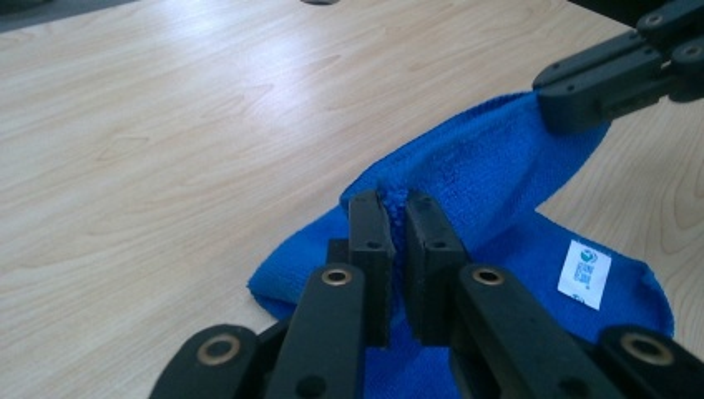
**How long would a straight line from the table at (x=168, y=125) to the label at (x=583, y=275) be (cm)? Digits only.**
27.5

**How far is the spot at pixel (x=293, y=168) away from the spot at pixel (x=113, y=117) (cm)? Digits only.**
13.3

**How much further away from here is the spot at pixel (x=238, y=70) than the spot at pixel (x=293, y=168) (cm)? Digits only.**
5.9

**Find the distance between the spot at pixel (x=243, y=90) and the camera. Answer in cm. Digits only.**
27.7

